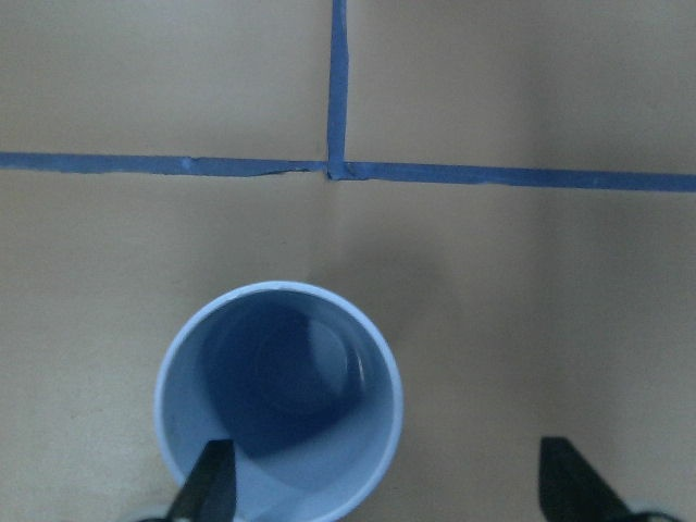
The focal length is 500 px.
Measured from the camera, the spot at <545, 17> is 28.7 cm away.
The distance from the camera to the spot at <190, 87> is 27.7 cm.
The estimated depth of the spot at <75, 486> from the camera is 26.0 cm.
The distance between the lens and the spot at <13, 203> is 26.9 cm.
